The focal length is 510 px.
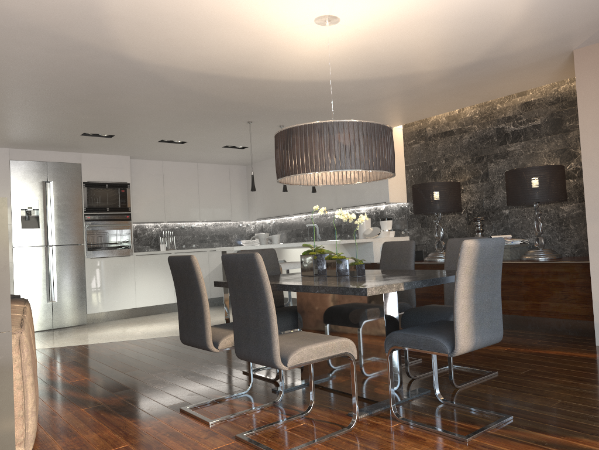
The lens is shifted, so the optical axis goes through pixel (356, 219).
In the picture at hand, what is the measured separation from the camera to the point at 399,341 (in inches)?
109

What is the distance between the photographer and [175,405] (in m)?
3.31

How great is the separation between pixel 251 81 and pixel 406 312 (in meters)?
2.58

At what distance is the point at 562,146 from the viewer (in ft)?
18.0

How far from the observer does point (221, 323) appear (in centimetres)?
681

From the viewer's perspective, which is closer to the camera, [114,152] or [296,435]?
[296,435]

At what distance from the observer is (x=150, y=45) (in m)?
3.77

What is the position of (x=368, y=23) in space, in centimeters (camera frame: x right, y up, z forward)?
(9, 137, 361)

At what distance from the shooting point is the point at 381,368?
3.08 m

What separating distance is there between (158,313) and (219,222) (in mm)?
2101

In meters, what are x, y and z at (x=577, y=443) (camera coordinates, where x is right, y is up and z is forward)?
(1.02, -1.03, 2.38)

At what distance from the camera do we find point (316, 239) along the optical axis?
8640 mm

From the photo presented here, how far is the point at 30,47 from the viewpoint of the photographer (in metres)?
3.67

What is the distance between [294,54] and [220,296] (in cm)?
573

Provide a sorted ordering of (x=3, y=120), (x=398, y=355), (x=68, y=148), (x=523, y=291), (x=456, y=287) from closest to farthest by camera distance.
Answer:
(x=456, y=287), (x=398, y=355), (x=523, y=291), (x=3, y=120), (x=68, y=148)

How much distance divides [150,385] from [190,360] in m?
0.80

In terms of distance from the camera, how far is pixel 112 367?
14.9ft

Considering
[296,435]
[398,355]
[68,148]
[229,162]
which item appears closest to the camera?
[296,435]

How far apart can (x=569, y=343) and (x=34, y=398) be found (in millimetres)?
3932

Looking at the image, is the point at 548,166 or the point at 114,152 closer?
the point at 548,166

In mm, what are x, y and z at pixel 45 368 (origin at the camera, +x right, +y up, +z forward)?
(-2806, -1342, 4644)

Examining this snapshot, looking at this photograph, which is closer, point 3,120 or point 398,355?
point 398,355

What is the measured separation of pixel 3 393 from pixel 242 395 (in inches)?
59.9
